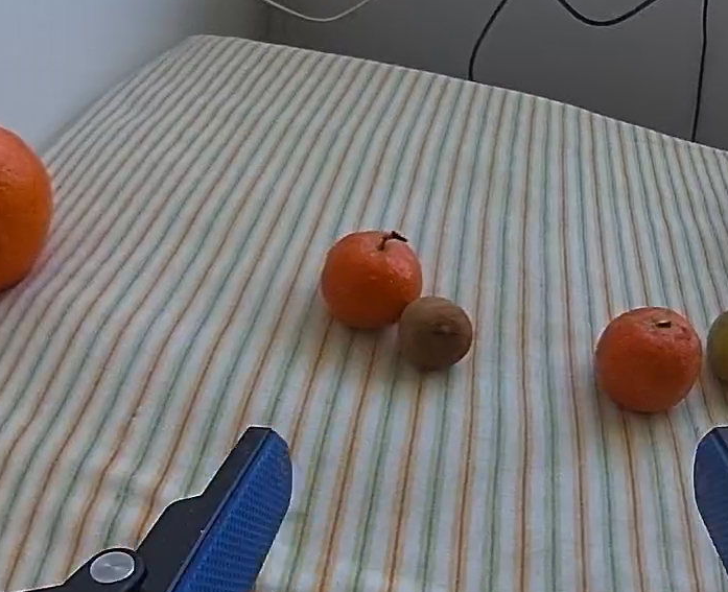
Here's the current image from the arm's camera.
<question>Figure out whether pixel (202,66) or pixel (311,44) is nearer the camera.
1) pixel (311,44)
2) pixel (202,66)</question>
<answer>2)</answer>
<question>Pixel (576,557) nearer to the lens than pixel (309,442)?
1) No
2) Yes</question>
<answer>2)</answer>
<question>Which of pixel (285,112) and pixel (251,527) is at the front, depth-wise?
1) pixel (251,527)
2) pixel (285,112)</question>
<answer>1)</answer>
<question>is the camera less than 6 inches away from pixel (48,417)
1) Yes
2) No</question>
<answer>2)</answer>
